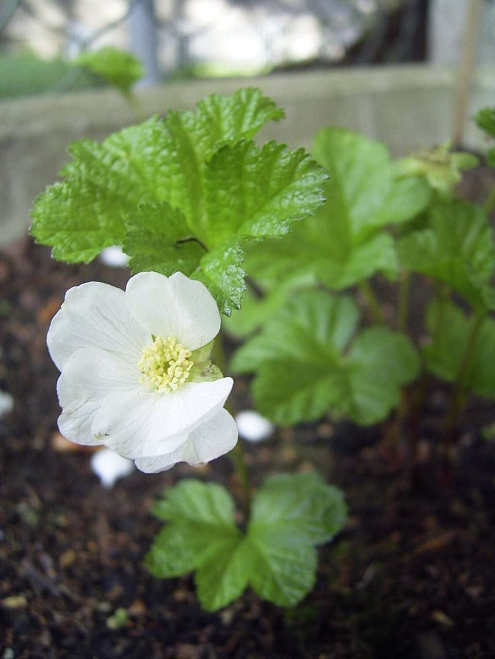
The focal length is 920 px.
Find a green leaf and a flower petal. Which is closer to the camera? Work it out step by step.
Green leaf: at (181, 193), depth: about 15.4 cm
Flower petal: at (157, 417), depth: about 13.3 cm
Comparison: 13.3 < 15.4
Closer: flower petal
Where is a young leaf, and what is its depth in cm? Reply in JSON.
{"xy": [252, 550], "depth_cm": 17.0}
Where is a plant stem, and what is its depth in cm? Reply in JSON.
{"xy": [238, 447], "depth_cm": 16.7}
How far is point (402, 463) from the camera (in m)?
0.21
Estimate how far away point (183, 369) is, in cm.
13.6
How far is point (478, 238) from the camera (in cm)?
17.5
